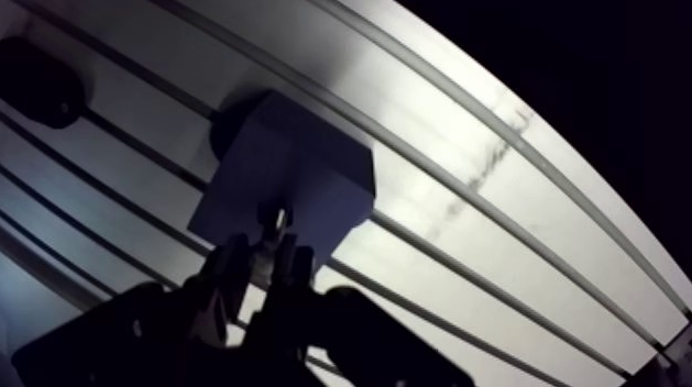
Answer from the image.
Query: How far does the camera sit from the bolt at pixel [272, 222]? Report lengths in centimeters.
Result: 19.8 cm
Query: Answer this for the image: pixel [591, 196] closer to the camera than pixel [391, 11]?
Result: Nope
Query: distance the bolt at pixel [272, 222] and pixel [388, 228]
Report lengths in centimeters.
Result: 12.2 cm
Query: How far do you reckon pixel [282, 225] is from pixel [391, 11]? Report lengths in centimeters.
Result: 14.0 cm
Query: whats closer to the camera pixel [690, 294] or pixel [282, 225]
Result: Pixel [282, 225]
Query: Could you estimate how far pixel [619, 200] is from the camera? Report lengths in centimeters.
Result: 27.9 cm
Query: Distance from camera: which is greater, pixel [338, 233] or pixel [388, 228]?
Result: Pixel [388, 228]
